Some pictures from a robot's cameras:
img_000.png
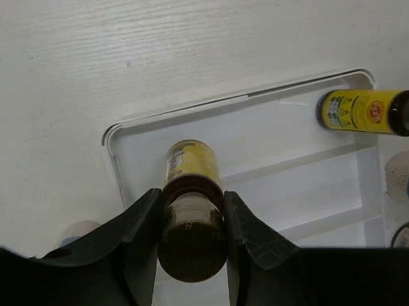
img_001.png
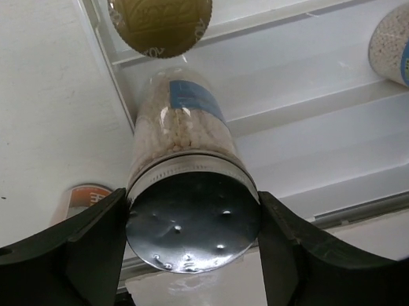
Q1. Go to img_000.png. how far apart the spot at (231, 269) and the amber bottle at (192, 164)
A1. ~0.083 m

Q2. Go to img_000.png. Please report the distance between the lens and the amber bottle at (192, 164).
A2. ~0.184 m

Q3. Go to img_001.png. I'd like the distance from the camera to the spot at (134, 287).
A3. ~0.360 m

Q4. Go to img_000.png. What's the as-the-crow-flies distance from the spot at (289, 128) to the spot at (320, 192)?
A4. ~0.086 m

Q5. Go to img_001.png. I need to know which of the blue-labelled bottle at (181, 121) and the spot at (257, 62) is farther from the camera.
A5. The spot at (257, 62)

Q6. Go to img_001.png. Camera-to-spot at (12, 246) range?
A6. ~0.080 m

